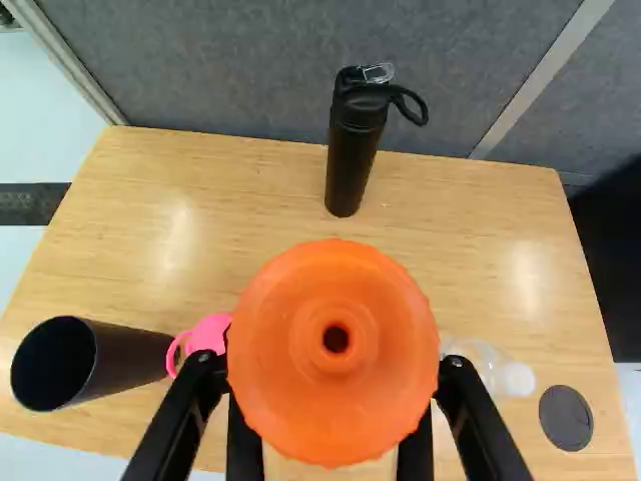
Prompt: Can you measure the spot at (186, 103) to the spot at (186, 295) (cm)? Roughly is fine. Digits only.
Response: 41

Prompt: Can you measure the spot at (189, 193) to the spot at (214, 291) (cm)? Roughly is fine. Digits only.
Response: 22

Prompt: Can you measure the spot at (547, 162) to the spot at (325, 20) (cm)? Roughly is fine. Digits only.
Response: 59

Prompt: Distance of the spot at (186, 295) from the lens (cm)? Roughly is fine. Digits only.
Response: 41

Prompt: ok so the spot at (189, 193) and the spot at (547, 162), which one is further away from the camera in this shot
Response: spot at (547, 162)

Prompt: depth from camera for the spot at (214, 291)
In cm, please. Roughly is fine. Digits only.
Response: 42

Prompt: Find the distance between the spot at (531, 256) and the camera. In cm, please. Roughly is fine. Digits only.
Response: 46

